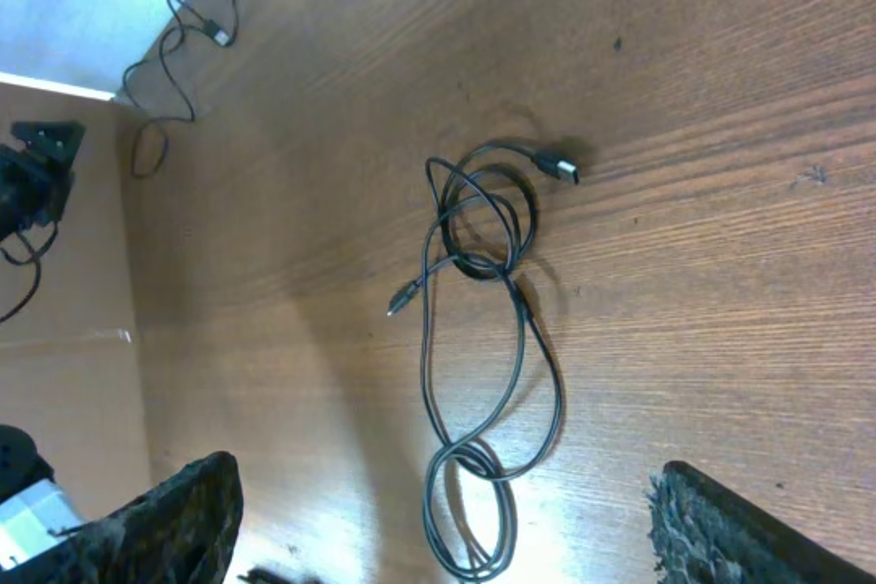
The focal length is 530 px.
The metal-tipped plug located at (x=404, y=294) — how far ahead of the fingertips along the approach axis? Roughly 31.0 centimeters.
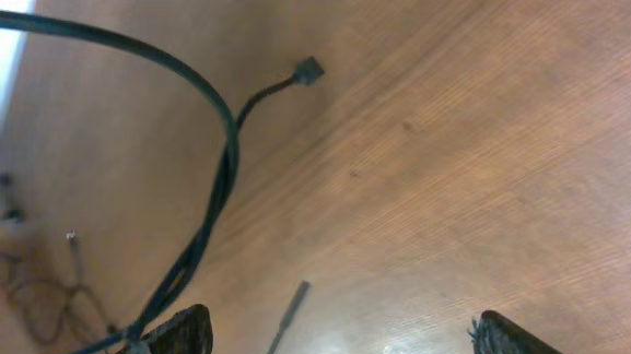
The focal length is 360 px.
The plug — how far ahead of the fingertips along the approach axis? Roughly 24.1 centimeters.
